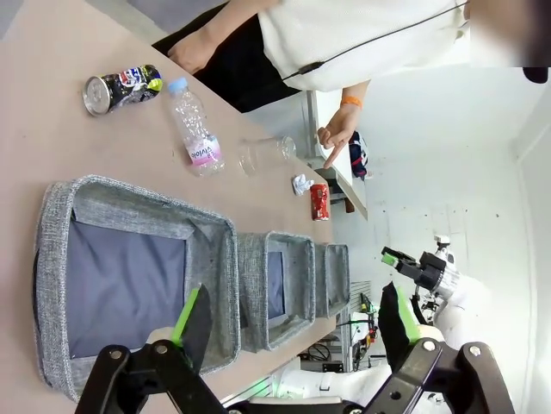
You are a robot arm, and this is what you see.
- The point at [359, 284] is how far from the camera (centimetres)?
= 249.2
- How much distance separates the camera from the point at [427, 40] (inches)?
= 23.2
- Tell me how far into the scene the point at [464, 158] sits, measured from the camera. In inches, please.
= 126.3
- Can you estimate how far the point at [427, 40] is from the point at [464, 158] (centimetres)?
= 320.3
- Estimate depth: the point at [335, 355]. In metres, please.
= 2.137
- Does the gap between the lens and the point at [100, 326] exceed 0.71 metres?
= no
